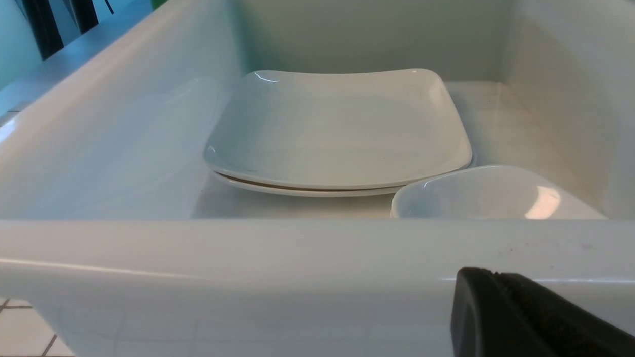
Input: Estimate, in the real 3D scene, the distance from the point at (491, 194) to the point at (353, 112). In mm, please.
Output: 218
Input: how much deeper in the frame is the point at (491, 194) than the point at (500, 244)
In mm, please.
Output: 187
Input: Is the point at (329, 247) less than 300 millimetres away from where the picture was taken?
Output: yes
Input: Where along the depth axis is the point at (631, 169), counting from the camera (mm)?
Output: 334
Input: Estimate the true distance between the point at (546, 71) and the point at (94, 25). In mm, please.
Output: 953
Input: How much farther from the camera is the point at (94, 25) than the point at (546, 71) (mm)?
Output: 569
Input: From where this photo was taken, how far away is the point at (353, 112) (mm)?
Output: 501
